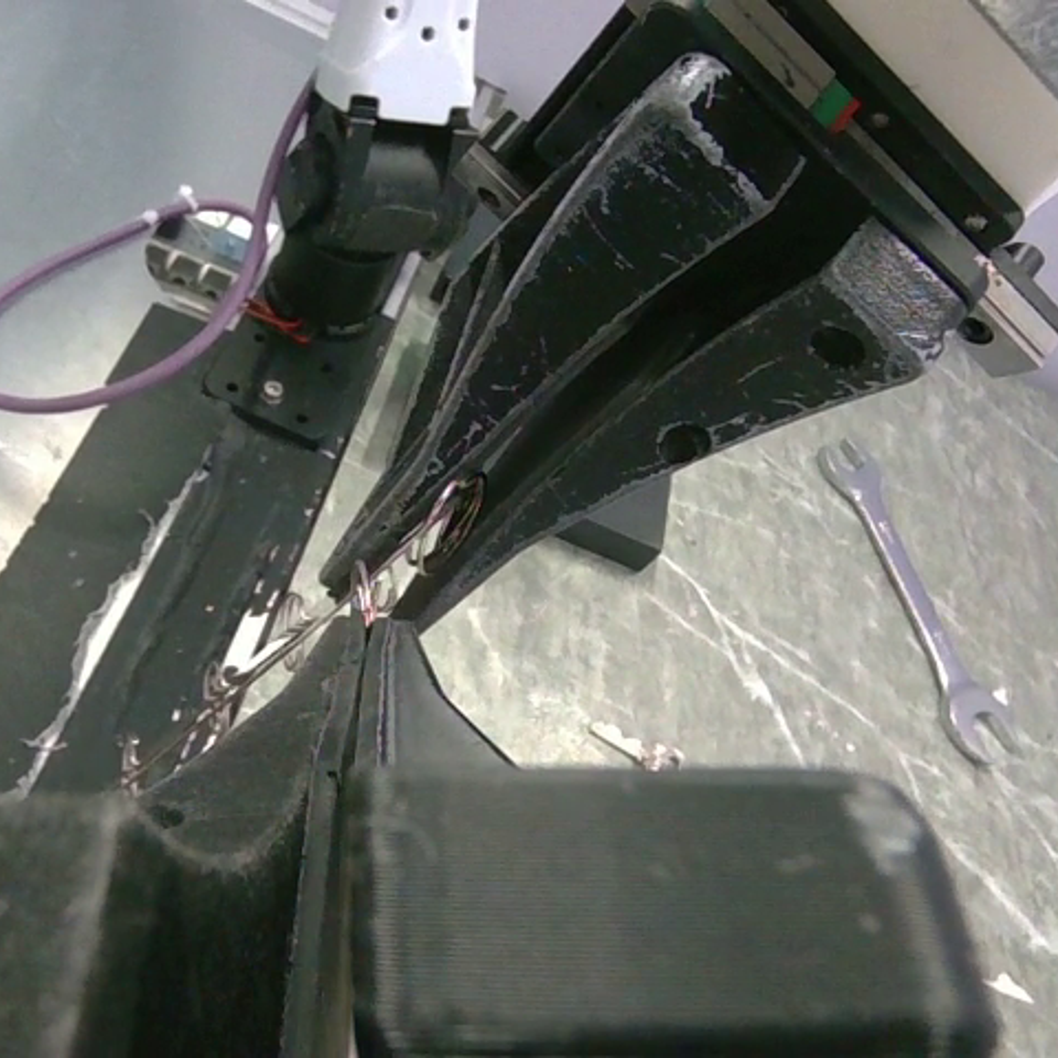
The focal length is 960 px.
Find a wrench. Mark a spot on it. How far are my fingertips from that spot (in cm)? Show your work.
Where the fingertips would meet: at (374, 645), depth ≈ 14.9 cm
Wrench: at (851, 472), depth ≈ 64.6 cm
Forward = object depth - fingertip depth = 64.6 - 14.9 = 49.7 cm
Right of the fingertips ≈ 30.4 cm
Down from the fingertips ≈ -5.4 cm
Total distance = √(forward² + right² + down²) = √(49.7² + 30.4² + (-5.4)²) = 58.5 cm
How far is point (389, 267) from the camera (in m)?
0.52
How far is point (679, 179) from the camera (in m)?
0.13
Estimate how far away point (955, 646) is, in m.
0.60
